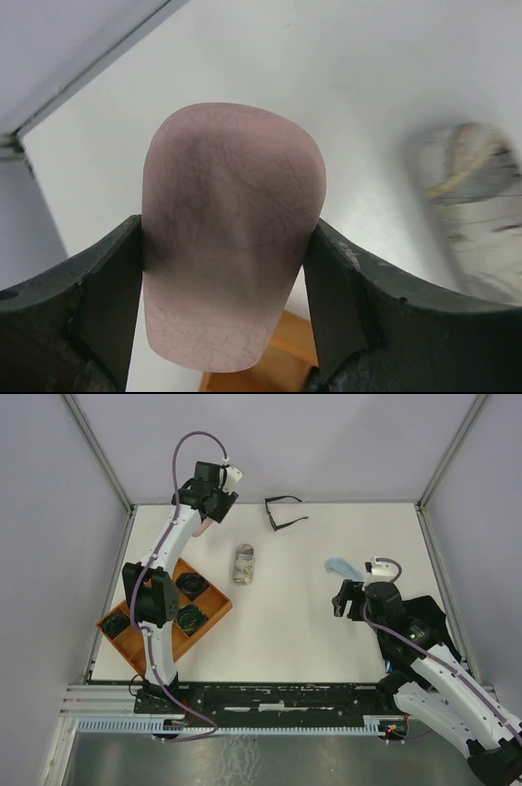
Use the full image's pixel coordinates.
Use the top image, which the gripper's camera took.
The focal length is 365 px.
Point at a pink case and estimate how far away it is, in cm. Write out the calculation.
Location: (229, 230)
Edge pixels: (142, 215), (303, 261)
Size in the image = √((303 − 142)² + (261 − 215)²) = 167 px
Physical size ≈ 5.8 cm
Depth = focal length × physical size / size in the image = 365 × 5.8 / 167 = 12.7 cm
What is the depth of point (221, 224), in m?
0.12
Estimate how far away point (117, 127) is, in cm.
41.6
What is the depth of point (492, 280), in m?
0.24
